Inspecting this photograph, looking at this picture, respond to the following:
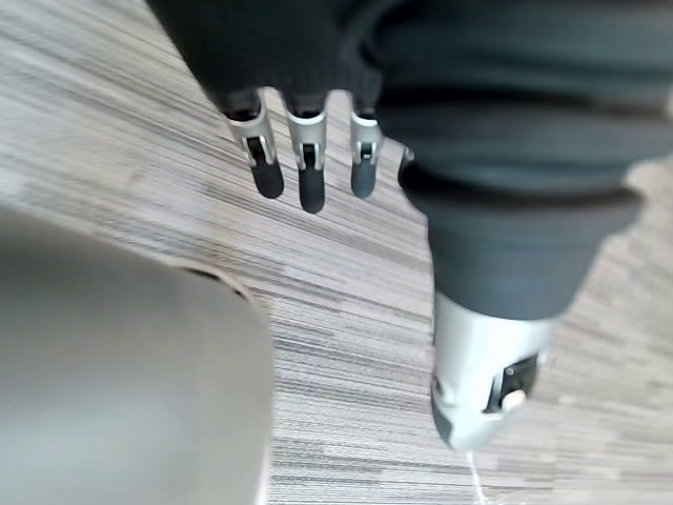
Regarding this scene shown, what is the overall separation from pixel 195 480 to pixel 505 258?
0.403 ft

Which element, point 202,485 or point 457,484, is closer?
point 202,485

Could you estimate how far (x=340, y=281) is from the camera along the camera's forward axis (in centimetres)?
63.6

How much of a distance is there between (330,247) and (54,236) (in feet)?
1.743

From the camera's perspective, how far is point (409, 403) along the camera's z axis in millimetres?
663

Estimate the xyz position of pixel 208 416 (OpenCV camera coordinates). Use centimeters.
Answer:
(-5.0, 5.7, 11.7)

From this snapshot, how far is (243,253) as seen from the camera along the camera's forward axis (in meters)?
0.565

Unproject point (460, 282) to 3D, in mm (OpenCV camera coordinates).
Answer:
(25, 5, 69)

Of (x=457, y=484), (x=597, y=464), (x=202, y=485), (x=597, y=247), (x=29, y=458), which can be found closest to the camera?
(x=597, y=247)

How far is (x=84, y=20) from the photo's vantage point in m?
0.511

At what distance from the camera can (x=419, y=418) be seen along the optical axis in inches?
26.30

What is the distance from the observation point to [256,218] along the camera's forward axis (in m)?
0.583

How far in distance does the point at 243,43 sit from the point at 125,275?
87mm

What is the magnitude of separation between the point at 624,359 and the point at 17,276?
1.352m

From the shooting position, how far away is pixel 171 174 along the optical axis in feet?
1.757

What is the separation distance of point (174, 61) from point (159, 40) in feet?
0.137

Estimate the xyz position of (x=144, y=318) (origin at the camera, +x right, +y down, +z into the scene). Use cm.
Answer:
(-6.9, 2.0, 11.0)

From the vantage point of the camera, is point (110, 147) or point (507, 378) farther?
point (110, 147)

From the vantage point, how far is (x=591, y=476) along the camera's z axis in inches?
33.56

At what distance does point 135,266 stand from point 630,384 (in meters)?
1.353

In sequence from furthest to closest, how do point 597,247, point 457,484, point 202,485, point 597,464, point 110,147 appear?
point 597,464, point 457,484, point 110,147, point 202,485, point 597,247

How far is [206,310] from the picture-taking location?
13.3 centimetres

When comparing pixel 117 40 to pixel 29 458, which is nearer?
pixel 29 458
